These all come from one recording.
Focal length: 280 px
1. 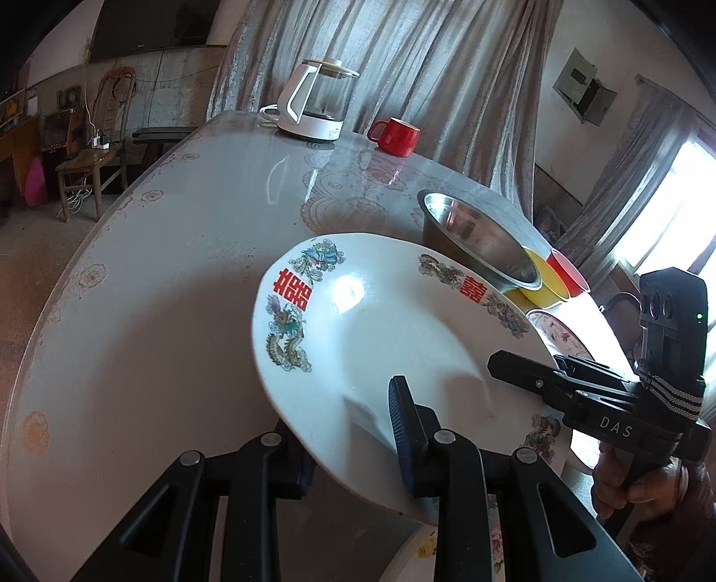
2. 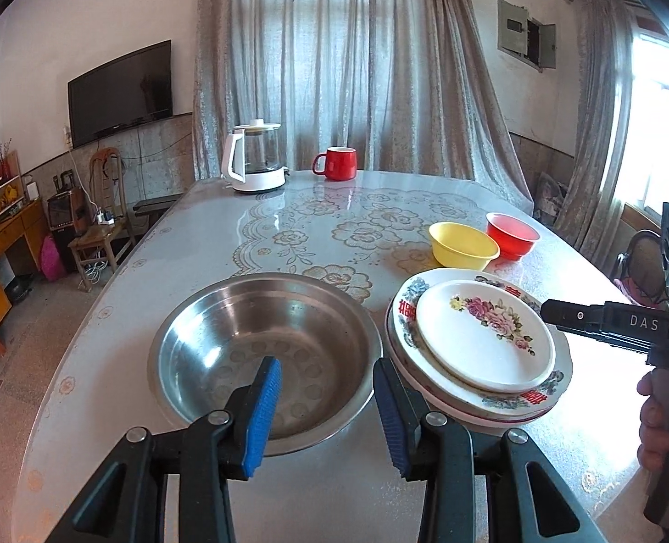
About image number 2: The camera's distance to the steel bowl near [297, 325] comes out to 26.7 centimeters.
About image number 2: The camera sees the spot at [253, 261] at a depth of 39.0 centimeters.
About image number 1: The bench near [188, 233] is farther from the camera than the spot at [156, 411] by 8.6 centimeters.
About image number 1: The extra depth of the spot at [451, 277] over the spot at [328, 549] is 11.0 centimeters.
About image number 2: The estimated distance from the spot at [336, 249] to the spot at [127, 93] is 212.8 centimeters.
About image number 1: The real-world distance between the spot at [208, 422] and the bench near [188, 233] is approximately 15.9 centimeters.
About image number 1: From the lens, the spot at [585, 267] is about 178.2 centimeters away.
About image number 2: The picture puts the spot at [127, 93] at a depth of 129.9 centimeters.
